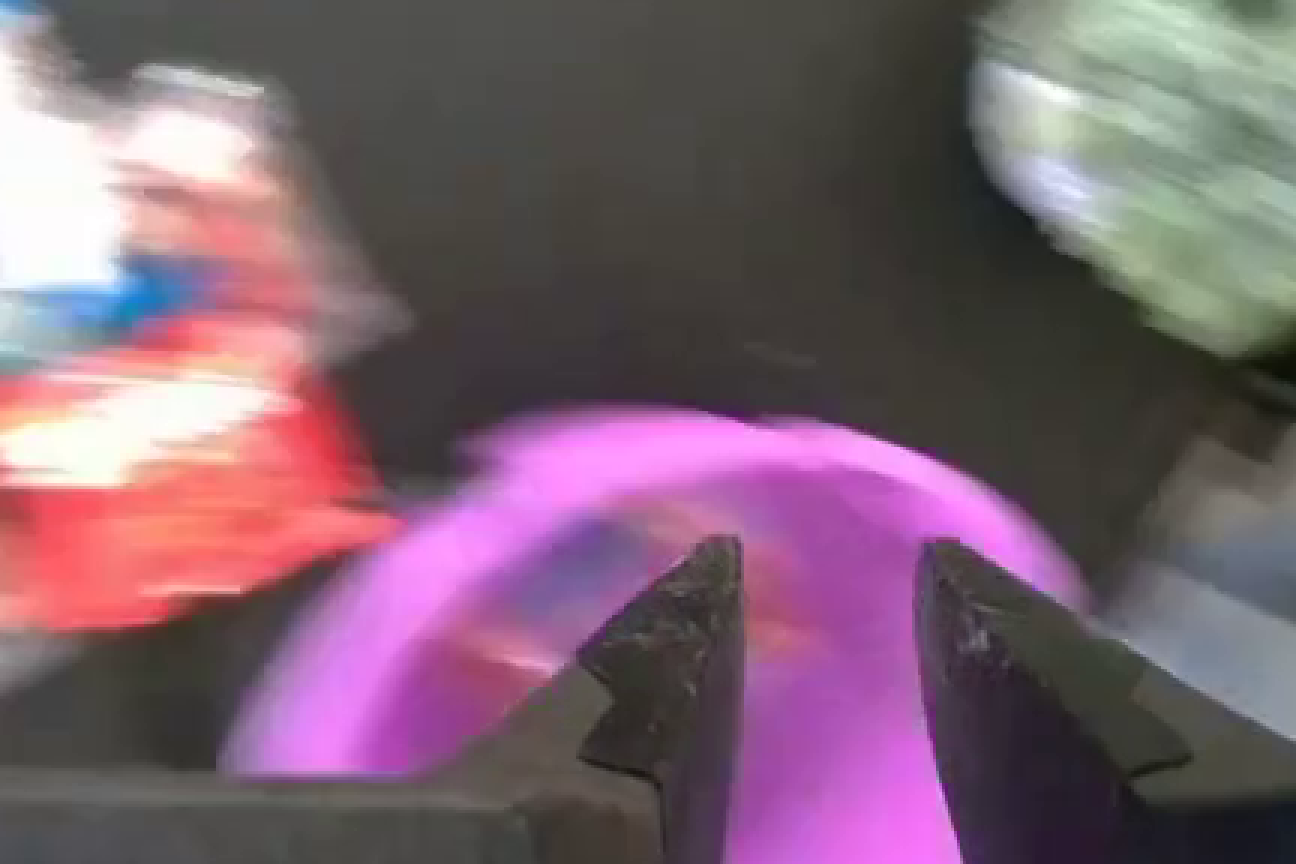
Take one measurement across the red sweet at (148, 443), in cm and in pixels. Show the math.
True size ≈ 7.2 cm
Opposite edges: (117, 349), (199, 596)
Size in the image = √((199 - 117)² + (596 - 349)²) = 260 px
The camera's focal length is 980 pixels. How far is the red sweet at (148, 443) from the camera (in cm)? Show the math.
Depth = focal length × true size / size in the image = 980 × 7.2 / 260 = 27.1 cm
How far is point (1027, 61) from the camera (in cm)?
27.4
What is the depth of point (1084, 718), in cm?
6.6
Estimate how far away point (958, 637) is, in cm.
8.8
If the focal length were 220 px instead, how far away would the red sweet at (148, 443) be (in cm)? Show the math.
Depth = focal length × true size / size in the image = 220 × 7.2 / 260 = 6.1 cm
